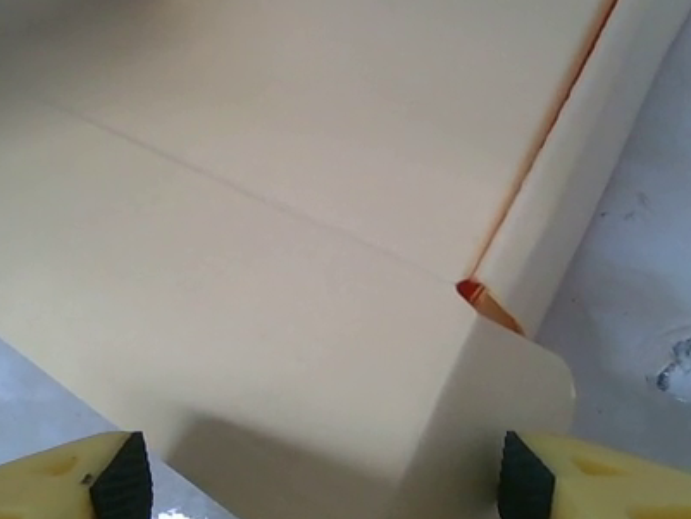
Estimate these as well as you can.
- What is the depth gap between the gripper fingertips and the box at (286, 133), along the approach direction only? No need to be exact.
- 3 cm
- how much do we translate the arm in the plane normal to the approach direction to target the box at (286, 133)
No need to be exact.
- 1 cm to the left; 4 cm up
